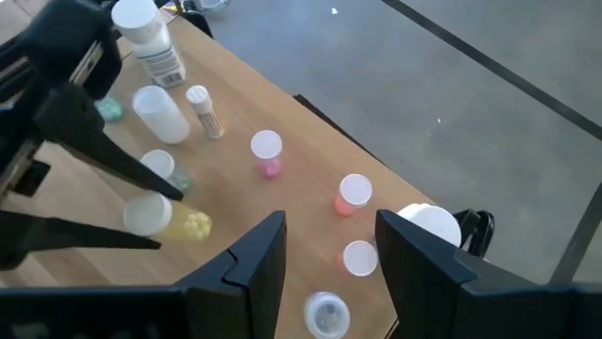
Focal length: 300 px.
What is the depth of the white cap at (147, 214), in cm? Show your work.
True span: about 3.1 cm
Endpoints: (123, 214), (171, 214)
Span in the image = 171 - 123 = 48 px
Depth = focal length * true span / span in the image = 300 * 3.1 / 48 = 19.4 cm
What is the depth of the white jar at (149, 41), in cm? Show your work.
True span: about 3.7 cm
Endpoints: (133, 51), (167, 32)
Span in the image = sqrt((167 - 133)^2 + (51 - 32)^2) = 39 px
Depth = focal length * true span / span in the image = 300 * 3.7 / 39 = 28.5 cm
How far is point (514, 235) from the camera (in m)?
1.282
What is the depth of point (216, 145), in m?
0.323
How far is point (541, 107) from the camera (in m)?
1.522
